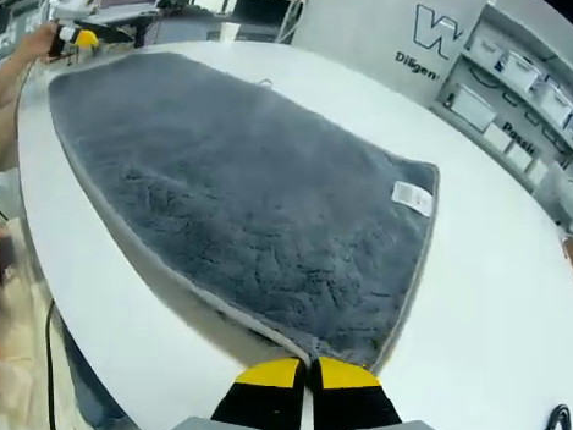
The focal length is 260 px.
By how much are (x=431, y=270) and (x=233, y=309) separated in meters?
0.177

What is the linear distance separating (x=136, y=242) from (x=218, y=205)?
0.066 metres

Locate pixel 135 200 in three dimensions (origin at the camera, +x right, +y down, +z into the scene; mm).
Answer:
(-114, -13, 171)

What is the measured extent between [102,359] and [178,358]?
0.151 ft

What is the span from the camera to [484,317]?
181 mm

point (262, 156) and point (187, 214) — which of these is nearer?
point (187, 214)

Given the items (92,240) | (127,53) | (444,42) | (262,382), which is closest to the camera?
(262,382)

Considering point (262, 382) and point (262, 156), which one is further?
point (262, 156)

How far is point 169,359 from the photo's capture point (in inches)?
4.30

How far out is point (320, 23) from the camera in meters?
2.247

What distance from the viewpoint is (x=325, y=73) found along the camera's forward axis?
0.724m

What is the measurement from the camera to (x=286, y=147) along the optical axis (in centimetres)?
28.0

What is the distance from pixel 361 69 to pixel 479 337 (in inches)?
113.50

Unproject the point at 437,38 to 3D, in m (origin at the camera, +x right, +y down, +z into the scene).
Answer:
(1.459, -1.817, 1.794)

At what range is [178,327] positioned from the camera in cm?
12.3

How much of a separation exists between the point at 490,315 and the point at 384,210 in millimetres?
160

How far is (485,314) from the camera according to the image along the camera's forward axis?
0.603 feet

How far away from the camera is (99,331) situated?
0.347 feet

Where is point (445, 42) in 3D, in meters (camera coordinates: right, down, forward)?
(1.522, -1.772, 1.767)

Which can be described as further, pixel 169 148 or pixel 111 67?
pixel 111 67

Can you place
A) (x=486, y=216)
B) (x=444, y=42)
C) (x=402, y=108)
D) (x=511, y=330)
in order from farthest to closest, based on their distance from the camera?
(x=444, y=42), (x=402, y=108), (x=486, y=216), (x=511, y=330)

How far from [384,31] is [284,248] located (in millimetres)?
2906

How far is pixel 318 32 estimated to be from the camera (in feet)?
7.597
